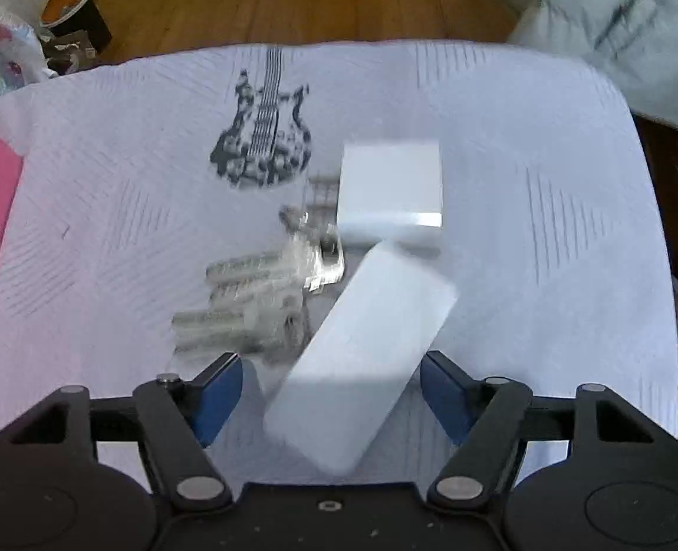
Query: Compared with the square white box located at (x=391, y=190), is point (x=212, y=84) farther from the camera? (Y/N)
Result: Y
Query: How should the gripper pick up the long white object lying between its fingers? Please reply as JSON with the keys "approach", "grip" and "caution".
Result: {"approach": "come down from above with the fingers on either side of its long edges", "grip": "close gently across the narrower width, near the middle", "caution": "avoid squeezing hard or bumping the things right beside it"}
Query: In this image, is point (x=177, y=302) over 10 cm away from the camera? (Y/N)
Result: Y
Query: Based on this photo, what's the distance between point (x=667, y=63) and the long white box located at (x=365, y=355), in centimetres? Digits only.
Result: 71.7
Query: Find which of the long white box located at (x=365, y=355) and the white-clothed table located at (x=542, y=184) lies farther from the camera.
Result: white-clothed table
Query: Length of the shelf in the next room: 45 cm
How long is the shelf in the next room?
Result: 45 cm
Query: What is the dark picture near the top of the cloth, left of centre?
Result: A printed electric guitar
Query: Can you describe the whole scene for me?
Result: A black gripper with blue pads on its fingers is held over a surface covered by a pale cloth with line patterns and a guitar print. On the cloth are a long white block-like object, a squarish white one and a shiny, silvery metallic-looking item. A wooden floor shows beyond the far edge, with some clutter in the top left corner.
